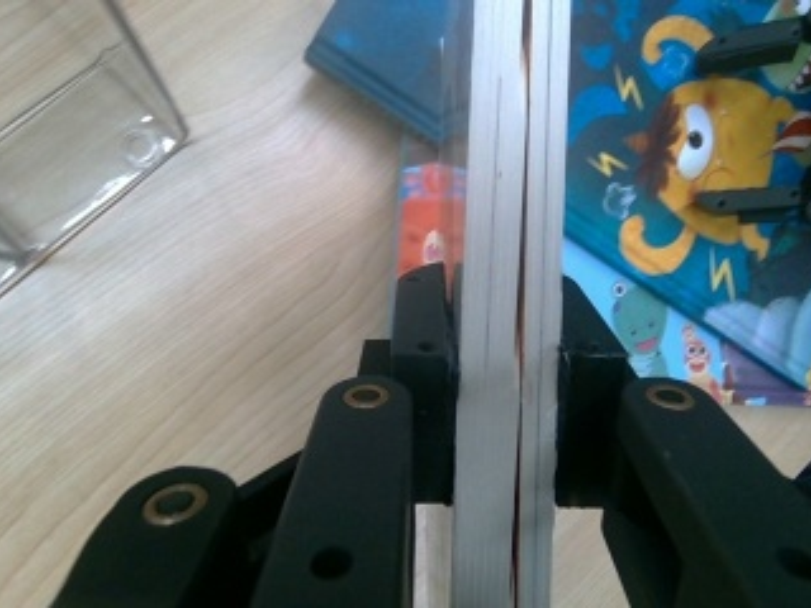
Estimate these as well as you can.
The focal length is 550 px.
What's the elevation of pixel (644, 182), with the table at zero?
1.1 inches

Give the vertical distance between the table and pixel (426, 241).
0.8 inches

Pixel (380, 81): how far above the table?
1.1 inches

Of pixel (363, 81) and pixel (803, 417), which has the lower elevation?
pixel (803, 417)

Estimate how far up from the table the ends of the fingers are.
5.8 inches

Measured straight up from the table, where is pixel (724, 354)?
0.8 inches

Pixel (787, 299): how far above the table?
1.1 inches

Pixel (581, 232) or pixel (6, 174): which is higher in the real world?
pixel (581, 232)

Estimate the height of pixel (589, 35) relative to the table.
1.1 inches

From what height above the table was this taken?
9.9 inches

